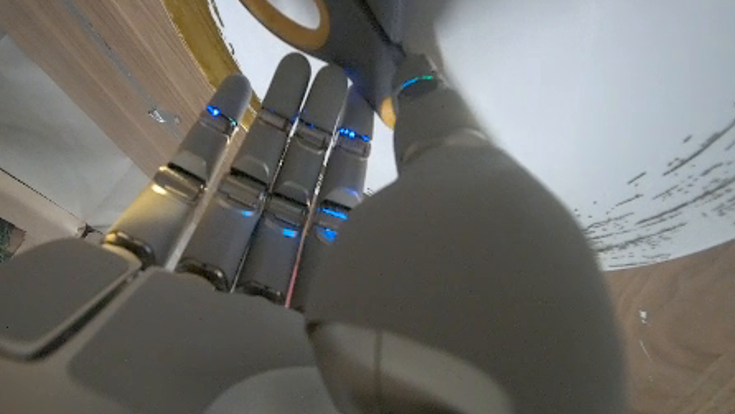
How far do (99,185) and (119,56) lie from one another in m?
0.365

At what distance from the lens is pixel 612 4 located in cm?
11.4

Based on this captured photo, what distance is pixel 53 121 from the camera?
497 millimetres

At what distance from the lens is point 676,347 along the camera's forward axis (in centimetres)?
22.8

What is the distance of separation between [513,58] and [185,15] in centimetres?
16.9

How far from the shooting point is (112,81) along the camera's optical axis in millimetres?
363

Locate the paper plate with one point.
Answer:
[646,66]

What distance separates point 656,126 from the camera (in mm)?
136

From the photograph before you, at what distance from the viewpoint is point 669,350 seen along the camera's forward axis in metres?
0.234

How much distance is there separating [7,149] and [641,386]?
2.419ft

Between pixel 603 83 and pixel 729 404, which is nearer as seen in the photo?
pixel 603 83

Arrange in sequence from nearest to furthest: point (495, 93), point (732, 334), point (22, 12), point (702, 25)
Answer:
1. point (702, 25)
2. point (495, 93)
3. point (732, 334)
4. point (22, 12)

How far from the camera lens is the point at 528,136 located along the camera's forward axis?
16.3cm

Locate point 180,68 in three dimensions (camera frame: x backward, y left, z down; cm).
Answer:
(-27.2, 14.8, -10.1)

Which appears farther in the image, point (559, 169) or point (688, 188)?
point (559, 169)

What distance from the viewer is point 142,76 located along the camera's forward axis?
12.50 inches

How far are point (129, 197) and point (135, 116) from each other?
0.916ft

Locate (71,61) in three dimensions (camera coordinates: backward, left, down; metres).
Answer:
(-0.385, 0.344, -0.156)
